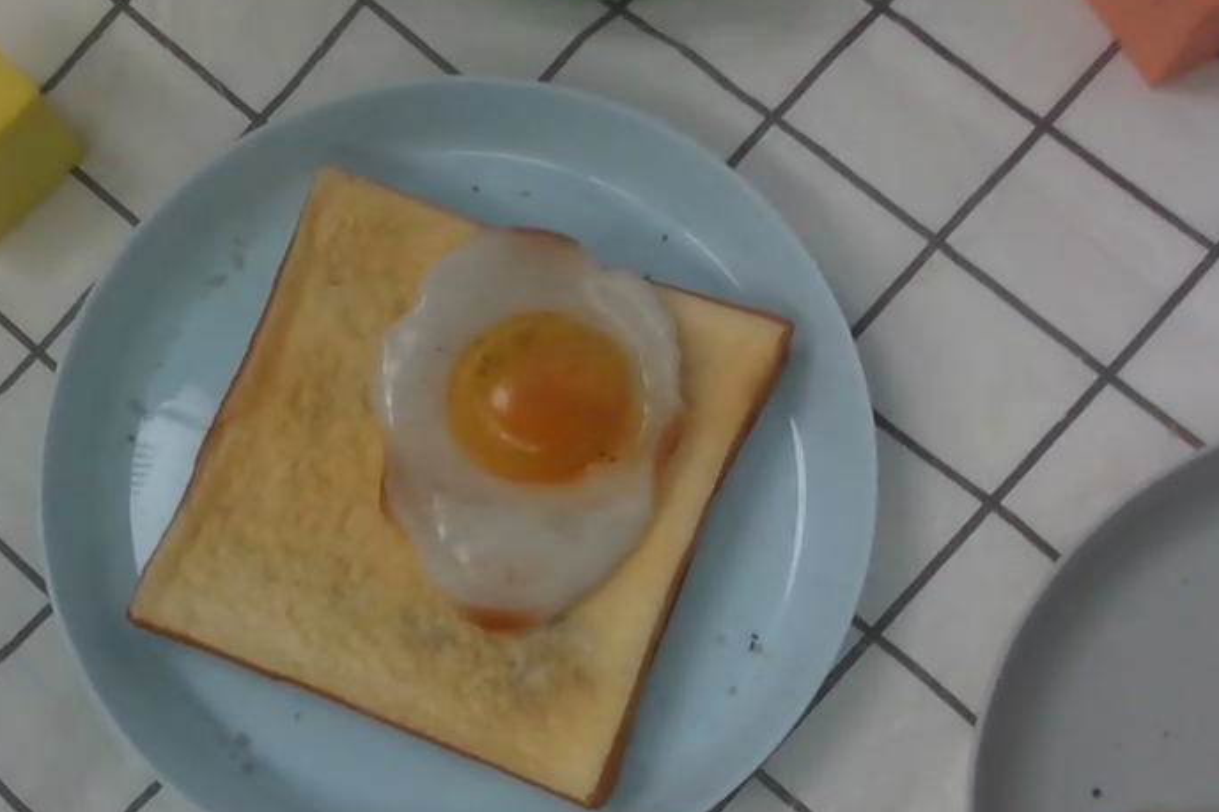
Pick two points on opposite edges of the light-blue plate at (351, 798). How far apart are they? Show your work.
Physical span ≈ 18.7 cm
Opposite edges: (82, 668), (831, 299)
Span in pixels = √((831 - 82)² + (668 - 299)²) = 835 px
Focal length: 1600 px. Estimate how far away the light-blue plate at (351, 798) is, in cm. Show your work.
Distance = focal length · physical span / span in pixels = 1600 · 18.7 / 835 = 35.8 cm
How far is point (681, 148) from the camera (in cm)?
37.0
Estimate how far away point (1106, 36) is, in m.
0.383
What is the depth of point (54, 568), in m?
0.366
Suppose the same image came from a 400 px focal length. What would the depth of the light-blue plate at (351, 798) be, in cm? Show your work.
Distance = focal length · physical span / span in pixels = 400 · 18.7 / 835 = 9.0 cm
